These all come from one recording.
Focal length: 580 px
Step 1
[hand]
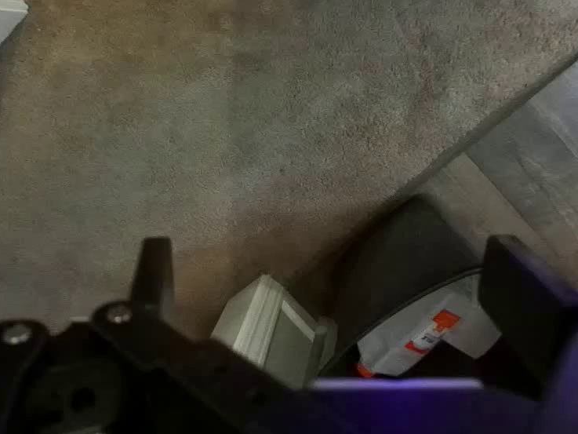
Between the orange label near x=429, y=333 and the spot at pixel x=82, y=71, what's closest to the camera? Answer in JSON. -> {"result": "orange label near x=429, y=333"}
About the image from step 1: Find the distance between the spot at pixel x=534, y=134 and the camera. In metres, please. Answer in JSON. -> {"result_m": 1.24}
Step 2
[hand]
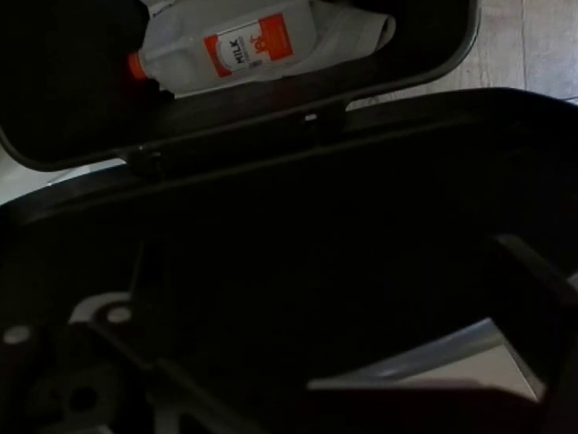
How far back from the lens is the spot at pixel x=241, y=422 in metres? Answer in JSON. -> {"result_m": 0.08}
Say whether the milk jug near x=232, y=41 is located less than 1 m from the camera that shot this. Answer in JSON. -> {"result": true}
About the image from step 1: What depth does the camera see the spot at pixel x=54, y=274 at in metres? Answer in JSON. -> {"result_m": 1.43}
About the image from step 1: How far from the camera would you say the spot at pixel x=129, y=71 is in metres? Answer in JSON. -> {"result_m": 1.27}
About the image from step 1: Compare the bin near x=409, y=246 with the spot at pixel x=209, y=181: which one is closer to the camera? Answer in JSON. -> {"result": "bin near x=409, y=246"}
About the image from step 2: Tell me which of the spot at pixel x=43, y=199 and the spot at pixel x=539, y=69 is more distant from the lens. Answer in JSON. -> {"result": "spot at pixel x=539, y=69"}
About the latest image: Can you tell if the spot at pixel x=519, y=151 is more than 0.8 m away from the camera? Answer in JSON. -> {"result": false}
